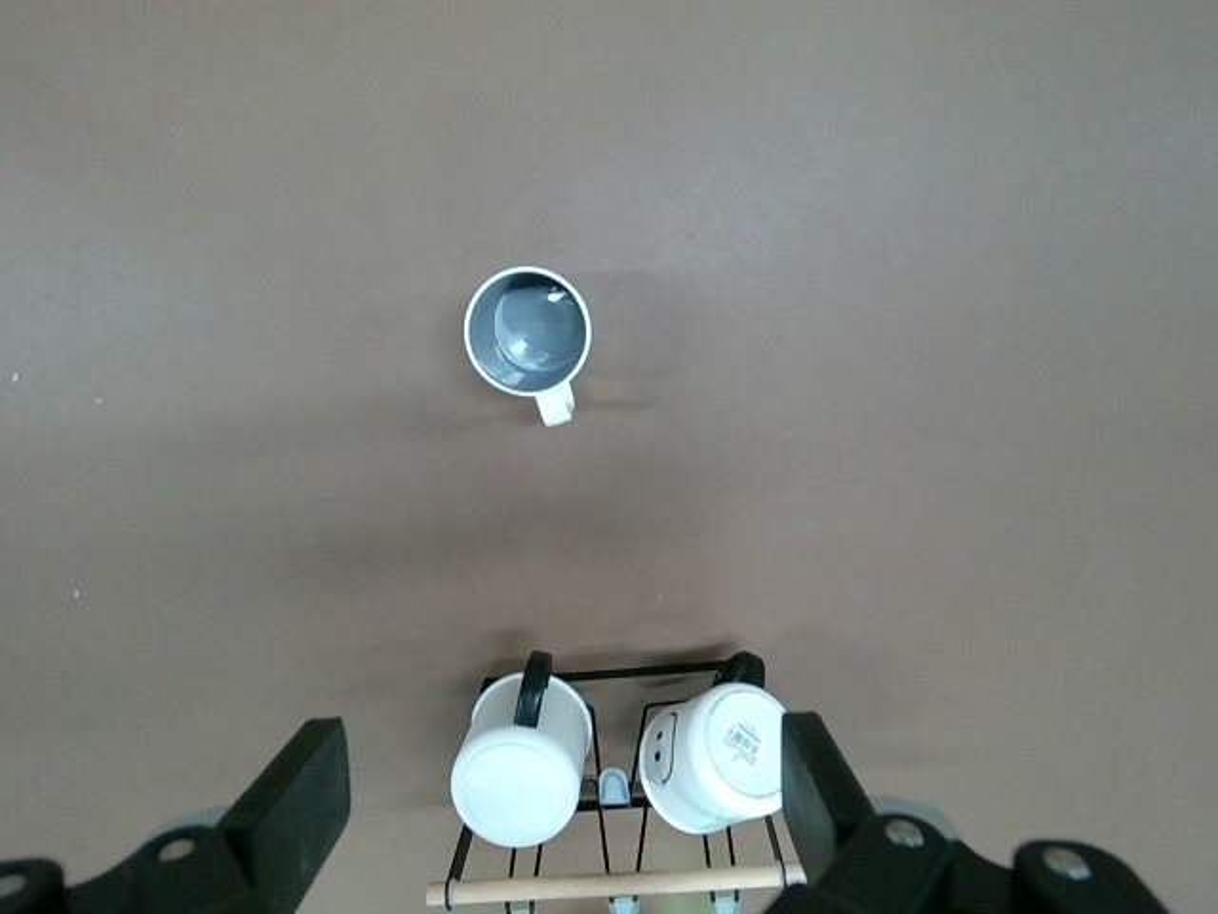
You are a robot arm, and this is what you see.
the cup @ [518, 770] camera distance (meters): 0.482
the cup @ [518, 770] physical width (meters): 0.081
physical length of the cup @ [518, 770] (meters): 0.116
